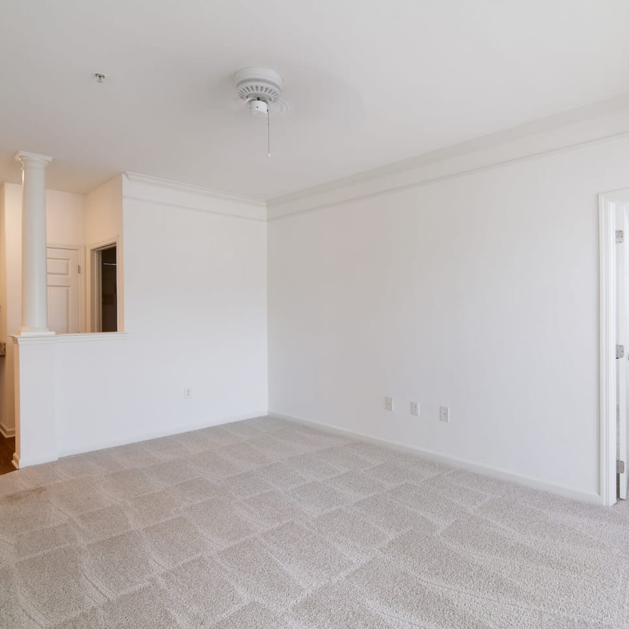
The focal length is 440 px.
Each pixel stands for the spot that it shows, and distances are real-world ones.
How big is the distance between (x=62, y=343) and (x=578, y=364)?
416cm

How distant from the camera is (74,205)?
16.6ft

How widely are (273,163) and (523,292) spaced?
7.90 feet

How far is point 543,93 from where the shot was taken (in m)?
2.65

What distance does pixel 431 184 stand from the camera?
377 centimetres

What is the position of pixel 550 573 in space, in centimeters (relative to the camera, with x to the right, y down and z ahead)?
(116, 128, 215)

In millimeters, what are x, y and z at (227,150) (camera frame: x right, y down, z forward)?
(-727, -1365, 3663)

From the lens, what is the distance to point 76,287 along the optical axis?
16.7ft

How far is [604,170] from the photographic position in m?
2.84

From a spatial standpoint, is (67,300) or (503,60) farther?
(67,300)

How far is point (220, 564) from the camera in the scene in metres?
2.24

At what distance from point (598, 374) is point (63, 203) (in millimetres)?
5415

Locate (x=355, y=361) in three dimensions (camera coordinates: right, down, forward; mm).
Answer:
(418, 479, 4442)

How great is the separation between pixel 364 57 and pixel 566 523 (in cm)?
292

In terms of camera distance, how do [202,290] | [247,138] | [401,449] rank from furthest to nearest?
[202,290]
[401,449]
[247,138]

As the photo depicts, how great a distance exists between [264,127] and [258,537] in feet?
8.92

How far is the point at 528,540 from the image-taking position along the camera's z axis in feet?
8.05

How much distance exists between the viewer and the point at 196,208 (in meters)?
4.81

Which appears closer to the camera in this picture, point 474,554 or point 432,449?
point 474,554

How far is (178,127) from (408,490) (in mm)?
3098

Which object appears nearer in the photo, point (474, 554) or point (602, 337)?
point (474, 554)

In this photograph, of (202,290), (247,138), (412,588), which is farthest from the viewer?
(202,290)

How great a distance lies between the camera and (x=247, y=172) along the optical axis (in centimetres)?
425
